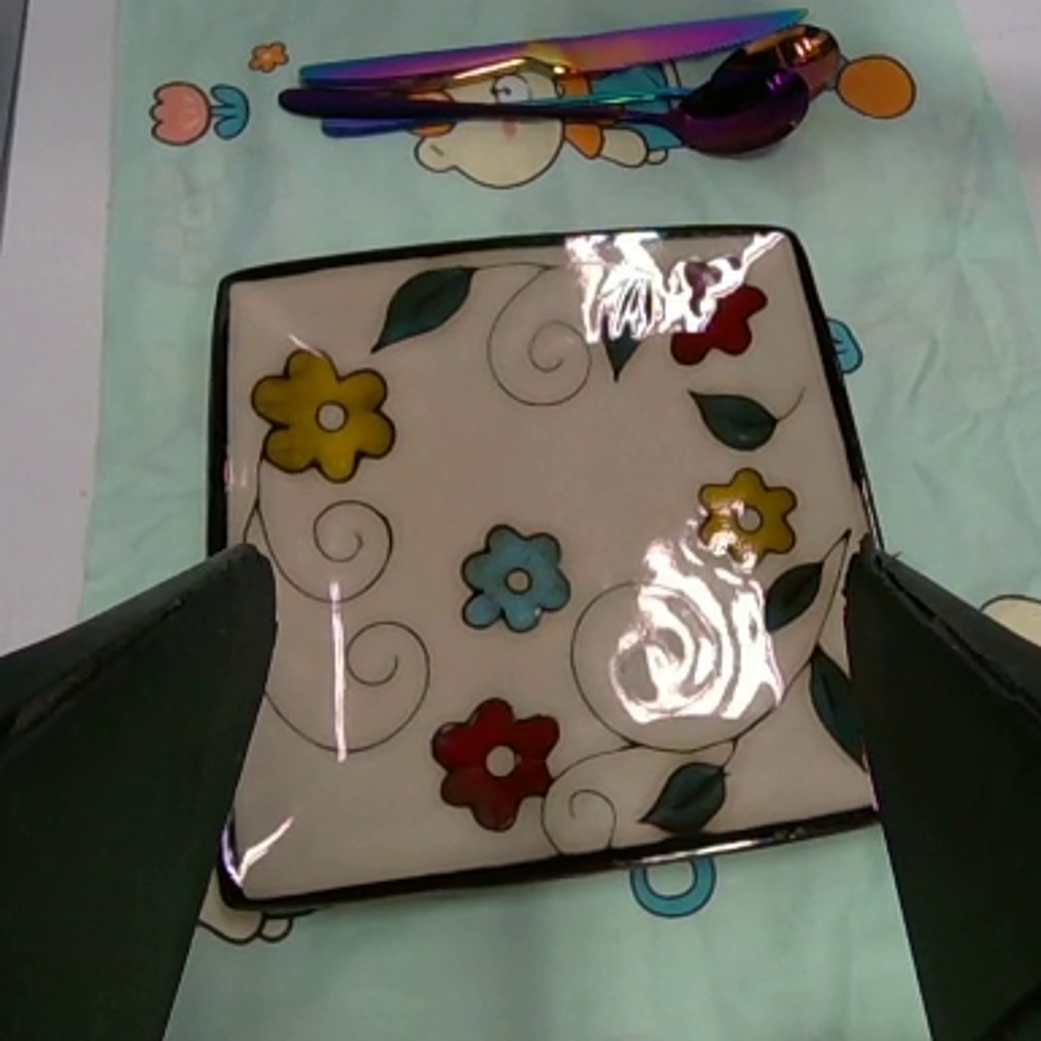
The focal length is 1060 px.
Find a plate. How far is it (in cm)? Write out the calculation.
Location: (544, 479)
Opposite edges: (518, 238), (560, 872)
Apparent size = √((560 - 518)² + (872 - 238)²) = 635 px
Physical size ≈ 21.4 cm
Distance from the camera = focal length · physical size / apparent size = 1060 · 21.4 / 635 = 35.7 cm
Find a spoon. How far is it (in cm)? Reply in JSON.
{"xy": [750, 109], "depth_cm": 41.3}
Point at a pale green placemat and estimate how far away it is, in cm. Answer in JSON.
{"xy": [744, 969], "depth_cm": 31.1}
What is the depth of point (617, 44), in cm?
44.6
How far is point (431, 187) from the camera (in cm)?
41.3
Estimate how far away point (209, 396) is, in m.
0.359
